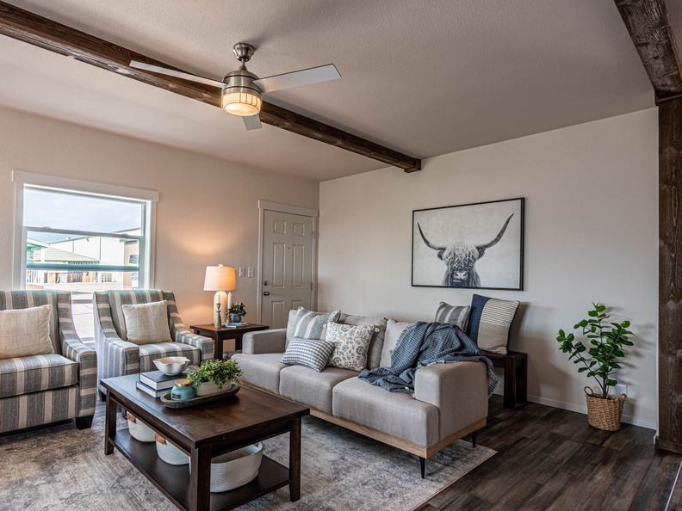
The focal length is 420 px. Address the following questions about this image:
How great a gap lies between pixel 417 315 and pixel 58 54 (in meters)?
4.16

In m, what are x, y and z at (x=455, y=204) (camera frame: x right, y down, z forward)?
(1.23, -0.56, 4.82)

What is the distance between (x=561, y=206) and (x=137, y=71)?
12.2 ft

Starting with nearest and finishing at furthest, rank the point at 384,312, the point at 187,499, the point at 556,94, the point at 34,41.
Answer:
the point at 187,499 < the point at 34,41 < the point at 556,94 < the point at 384,312

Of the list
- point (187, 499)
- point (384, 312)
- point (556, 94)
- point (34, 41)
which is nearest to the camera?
point (187, 499)

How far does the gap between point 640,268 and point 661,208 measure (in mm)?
735

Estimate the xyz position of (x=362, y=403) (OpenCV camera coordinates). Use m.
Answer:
(0.13, 0.97, 2.74)

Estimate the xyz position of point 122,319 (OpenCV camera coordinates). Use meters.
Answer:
(-2.08, 0.61, 3.83)

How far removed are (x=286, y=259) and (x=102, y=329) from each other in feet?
8.78

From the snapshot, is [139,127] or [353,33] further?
[139,127]

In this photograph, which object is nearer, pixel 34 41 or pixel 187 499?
pixel 187 499

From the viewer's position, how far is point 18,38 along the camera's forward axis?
224 cm

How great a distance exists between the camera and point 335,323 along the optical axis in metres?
3.62

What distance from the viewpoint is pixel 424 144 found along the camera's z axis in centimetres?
459

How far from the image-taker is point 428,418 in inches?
96.8

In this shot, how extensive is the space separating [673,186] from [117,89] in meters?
4.05

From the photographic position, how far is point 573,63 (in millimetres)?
2906

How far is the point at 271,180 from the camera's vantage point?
5.68m

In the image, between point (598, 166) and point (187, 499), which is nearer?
point (187, 499)

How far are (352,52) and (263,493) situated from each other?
2.57 meters

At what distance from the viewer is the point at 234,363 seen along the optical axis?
2.42 m

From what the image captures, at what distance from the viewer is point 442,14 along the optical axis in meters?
2.34

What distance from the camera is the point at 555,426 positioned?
3.53m
